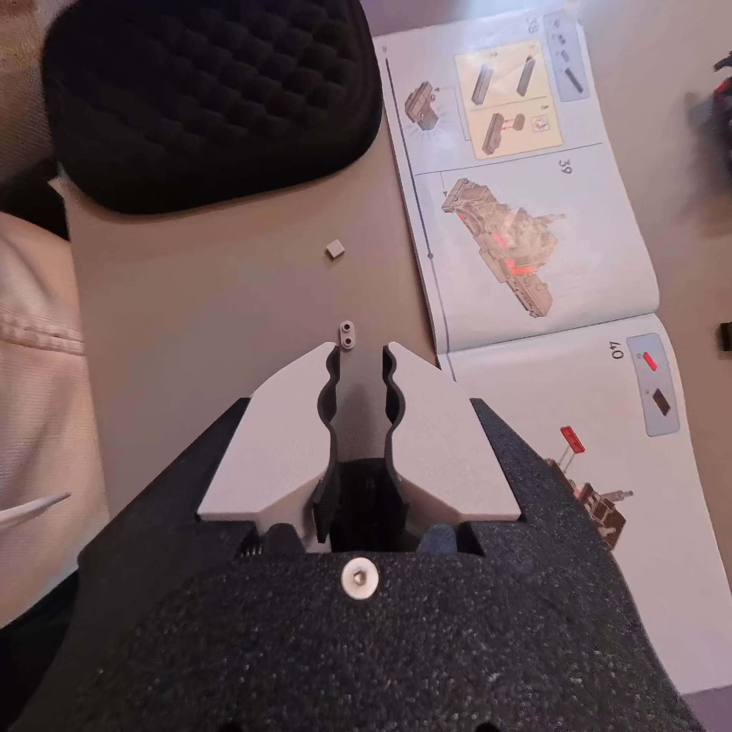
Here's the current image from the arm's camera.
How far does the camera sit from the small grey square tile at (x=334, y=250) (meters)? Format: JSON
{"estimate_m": 0.175}

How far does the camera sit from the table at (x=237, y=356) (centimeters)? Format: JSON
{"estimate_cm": 17.4}

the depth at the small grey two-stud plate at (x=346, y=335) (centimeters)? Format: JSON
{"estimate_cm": 17.2}

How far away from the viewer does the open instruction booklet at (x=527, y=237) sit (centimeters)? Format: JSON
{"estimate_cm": 17.7}

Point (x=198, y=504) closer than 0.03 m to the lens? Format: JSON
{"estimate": false}

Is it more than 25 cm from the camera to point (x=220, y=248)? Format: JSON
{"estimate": false}

